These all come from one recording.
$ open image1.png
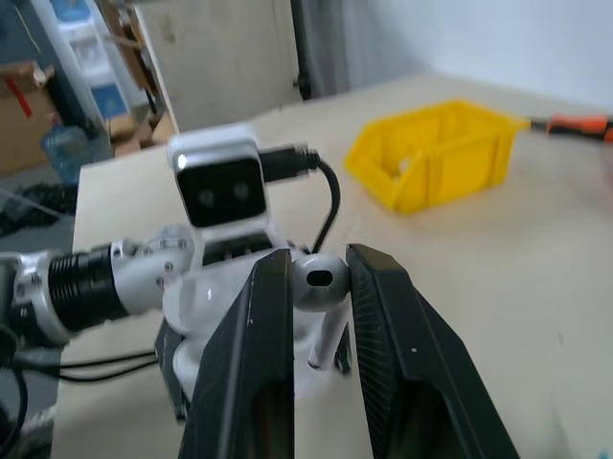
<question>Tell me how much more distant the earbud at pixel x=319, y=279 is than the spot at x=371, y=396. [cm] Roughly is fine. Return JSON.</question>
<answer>{"result_cm": 3}</answer>
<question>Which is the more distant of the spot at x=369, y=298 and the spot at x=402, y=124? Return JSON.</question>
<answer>{"result": "spot at x=402, y=124"}</answer>
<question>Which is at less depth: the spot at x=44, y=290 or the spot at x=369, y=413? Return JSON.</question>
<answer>{"result": "spot at x=369, y=413"}</answer>
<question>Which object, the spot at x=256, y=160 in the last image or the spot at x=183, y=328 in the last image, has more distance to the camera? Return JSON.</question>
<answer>{"result": "spot at x=256, y=160 in the last image"}</answer>
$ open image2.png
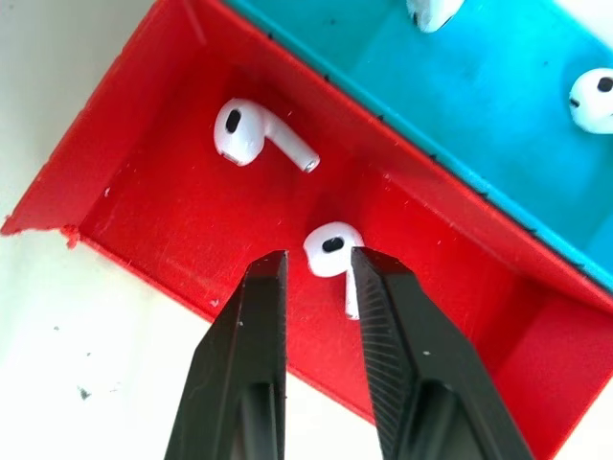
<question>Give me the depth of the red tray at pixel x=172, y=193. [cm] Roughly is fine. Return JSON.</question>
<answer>{"result_cm": 14}</answer>
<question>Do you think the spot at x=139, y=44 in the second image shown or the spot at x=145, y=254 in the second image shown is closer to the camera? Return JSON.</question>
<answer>{"result": "spot at x=139, y=44 in the second image shown"}</answer>
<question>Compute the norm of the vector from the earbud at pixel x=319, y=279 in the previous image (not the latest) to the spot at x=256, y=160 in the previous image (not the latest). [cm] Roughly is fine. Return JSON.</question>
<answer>{"result_cm": 10}</answer>
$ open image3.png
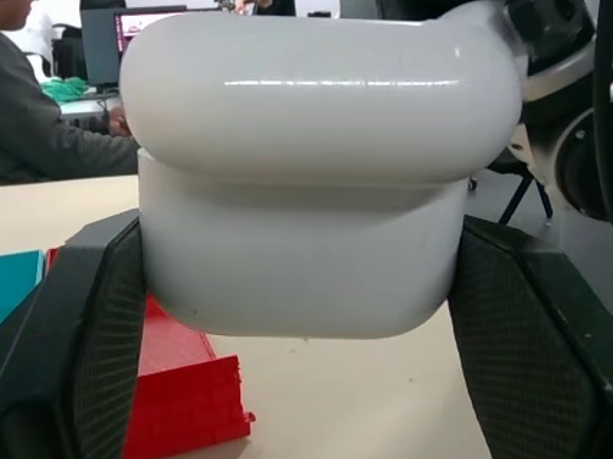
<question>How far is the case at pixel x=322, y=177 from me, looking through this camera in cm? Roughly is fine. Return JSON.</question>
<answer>{"result_cm": 8}</answer>
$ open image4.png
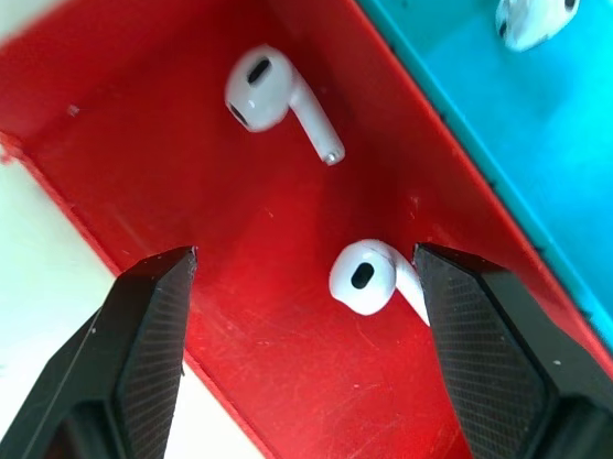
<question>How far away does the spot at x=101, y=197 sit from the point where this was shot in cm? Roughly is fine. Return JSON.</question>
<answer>{"result_cm": 12}</answer>
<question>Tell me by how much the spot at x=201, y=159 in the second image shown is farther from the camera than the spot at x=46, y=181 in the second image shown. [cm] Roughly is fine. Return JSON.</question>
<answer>{"result_cm": 4}</answer>
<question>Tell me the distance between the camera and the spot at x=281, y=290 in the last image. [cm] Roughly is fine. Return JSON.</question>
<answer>{"result_cm": 13}</answer>
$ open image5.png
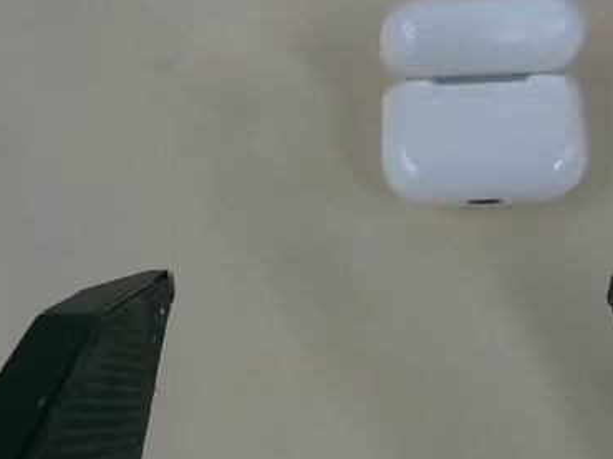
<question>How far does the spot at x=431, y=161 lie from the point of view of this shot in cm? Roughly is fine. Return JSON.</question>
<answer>{"result_cm": 16}</answer>
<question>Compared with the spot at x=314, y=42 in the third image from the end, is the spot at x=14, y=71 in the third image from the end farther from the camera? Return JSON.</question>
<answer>{"result": true}</answer>
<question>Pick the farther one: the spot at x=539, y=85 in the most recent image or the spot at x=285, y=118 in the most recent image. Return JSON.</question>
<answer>{"result": "spot at x=285, y=118 in the most recent image"}</answer>
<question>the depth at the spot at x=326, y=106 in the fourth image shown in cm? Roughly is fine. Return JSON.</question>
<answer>{"result_cm": 13}</answer>
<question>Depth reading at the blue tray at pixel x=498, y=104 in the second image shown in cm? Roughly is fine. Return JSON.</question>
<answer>{"result_cm": 15}</answer>
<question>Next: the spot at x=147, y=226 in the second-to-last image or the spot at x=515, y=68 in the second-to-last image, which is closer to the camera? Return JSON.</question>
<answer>{"result": "spot at x=147, y=226 in the second-to-last image"}</answer>
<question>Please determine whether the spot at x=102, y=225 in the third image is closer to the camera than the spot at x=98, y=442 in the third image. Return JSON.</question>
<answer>{"result": false}</answer>
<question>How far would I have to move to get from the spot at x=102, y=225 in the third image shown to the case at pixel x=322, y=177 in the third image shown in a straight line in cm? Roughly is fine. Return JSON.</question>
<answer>{"result_cm": 4}</answer>
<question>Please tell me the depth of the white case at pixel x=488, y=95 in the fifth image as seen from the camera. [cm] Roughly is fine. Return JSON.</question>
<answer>{"result_cm": 17}</answer>
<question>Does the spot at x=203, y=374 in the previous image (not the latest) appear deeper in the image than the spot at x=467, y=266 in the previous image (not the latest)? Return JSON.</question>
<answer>{"result": true}</answer>
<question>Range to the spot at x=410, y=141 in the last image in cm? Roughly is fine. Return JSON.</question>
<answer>{"result_cm": 17}</answer>
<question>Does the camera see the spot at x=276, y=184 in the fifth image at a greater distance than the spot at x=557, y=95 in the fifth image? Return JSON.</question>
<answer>{"result": true}</answer>
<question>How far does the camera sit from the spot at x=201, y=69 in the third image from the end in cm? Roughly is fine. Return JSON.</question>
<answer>{"result_cm": 7}</answer>
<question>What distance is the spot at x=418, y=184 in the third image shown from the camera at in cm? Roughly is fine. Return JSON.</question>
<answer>{"result_cm": 8}</answer>
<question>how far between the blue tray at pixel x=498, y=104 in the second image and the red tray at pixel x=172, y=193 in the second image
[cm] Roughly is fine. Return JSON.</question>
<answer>{"result_cm": 13}</answer>
